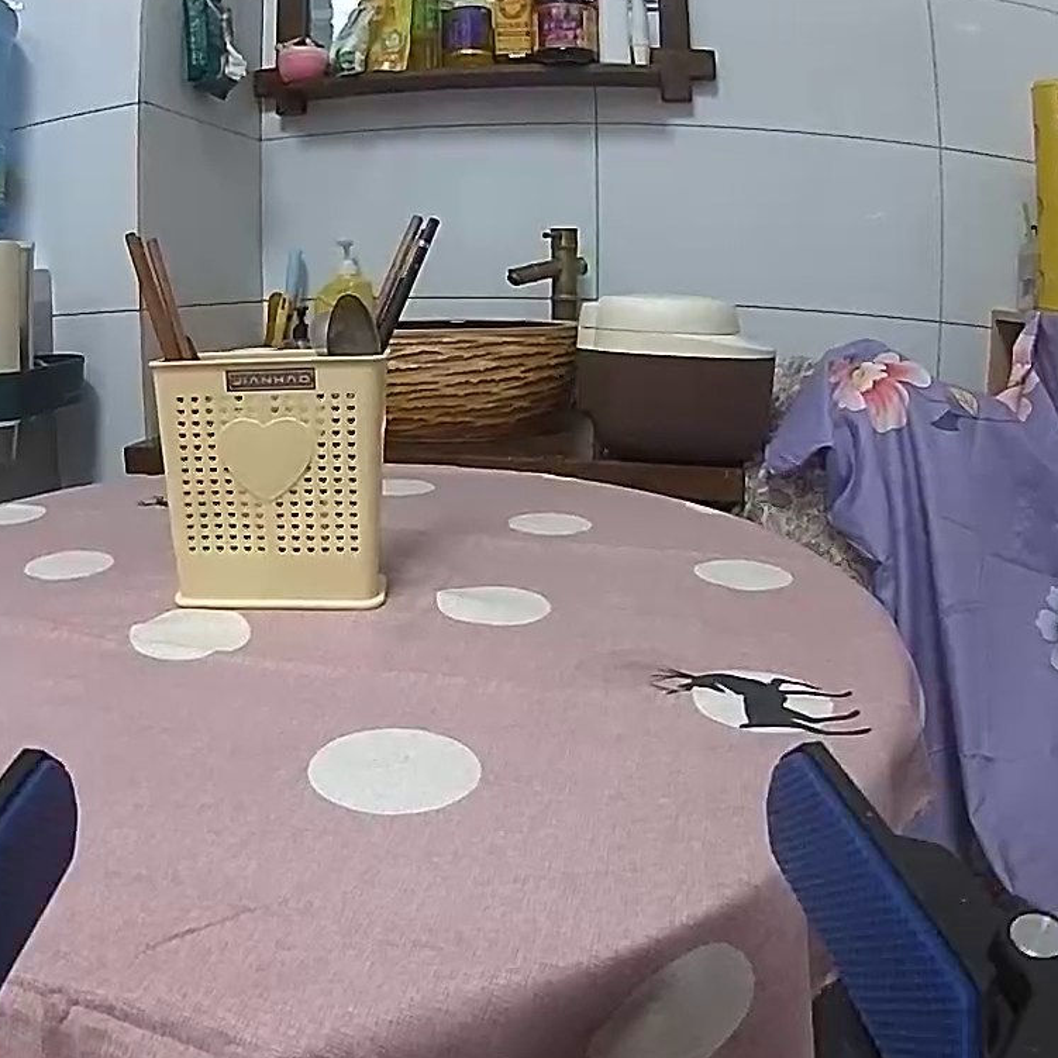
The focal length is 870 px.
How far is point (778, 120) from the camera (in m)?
1.231
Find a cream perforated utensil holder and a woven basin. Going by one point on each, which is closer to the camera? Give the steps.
Cream perforated utensil holder: at (274, 440), depth ≈ 50.6 cm
Woven basin: at (454, 375), depth ≈ 103.5 cm
Depths: 50.6 < 103.5
Answer: cream perforated utensil holder
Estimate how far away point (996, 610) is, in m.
0.798
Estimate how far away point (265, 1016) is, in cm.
21.3
